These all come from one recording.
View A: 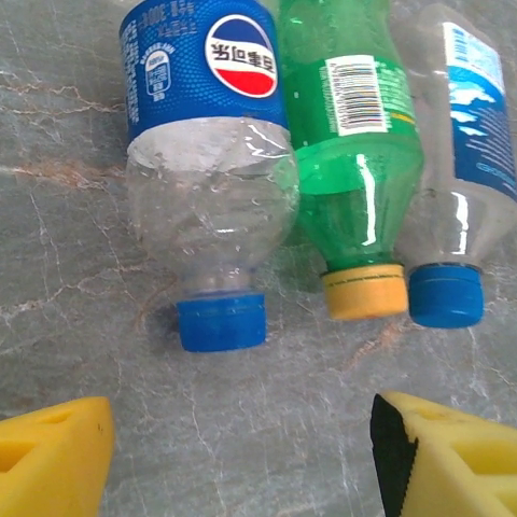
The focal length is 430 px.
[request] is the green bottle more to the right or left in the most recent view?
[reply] Right.
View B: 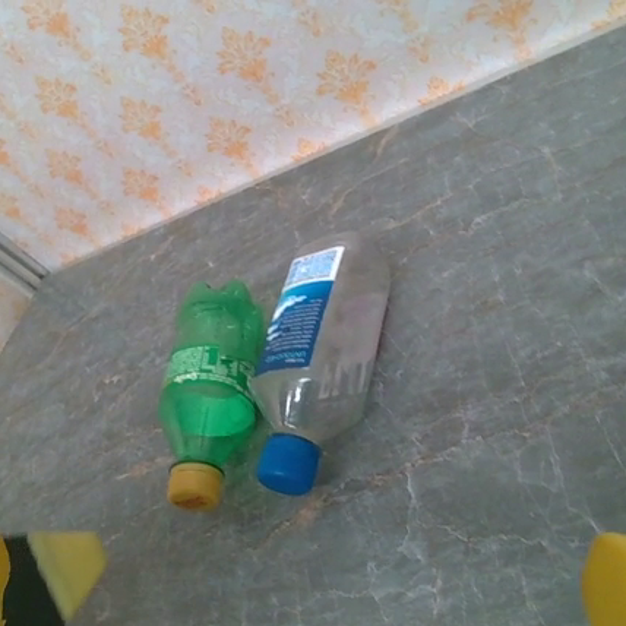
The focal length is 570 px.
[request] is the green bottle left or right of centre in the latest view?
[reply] Left.
